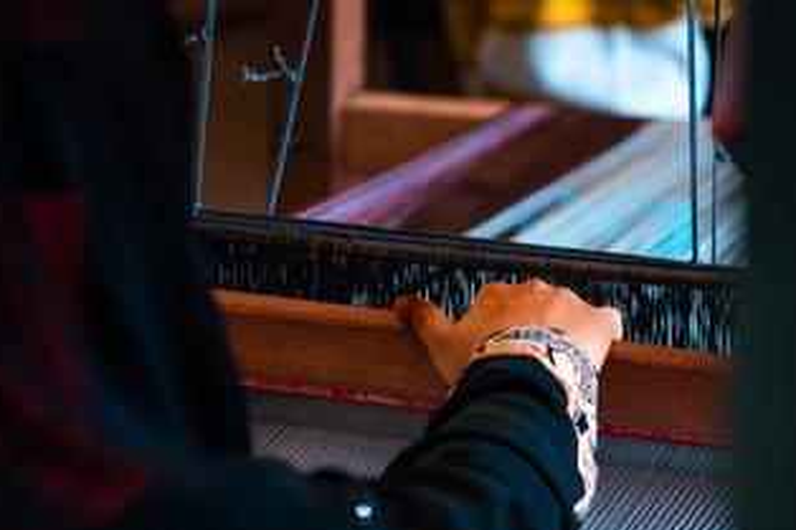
At what distance from the camera does the white bracelet at 571,384 appear? Round it. Reply in plain English.
It's 151 centimetres away.
How much distance separates the camera from the spot at 69,133? Round it. Reply in plain English.
It's 124 centimetres away.
Camera distance of the spot at 44,226? Round it. Reply in plain English.
Roughly 124 centimetres.
I'd like to know the distance between the white bracelet at 571,384 and the spot at 77,516. Round it. Reply in plain English.
Approximately 33 centimetres.
how far the spot at 249,521 from the spot at 69,133
Round it. Reply in plain English.
Close to 16 centimetres.
Depth estimate for the spot at 77,516, please. Round it. Reply in plain English.
Its depth is about 124 centimetres.
Guess how far the spot at 249,521 is from the lens. Round it. Reply in plain English.
It's roughly 126 centimetres from the lens.
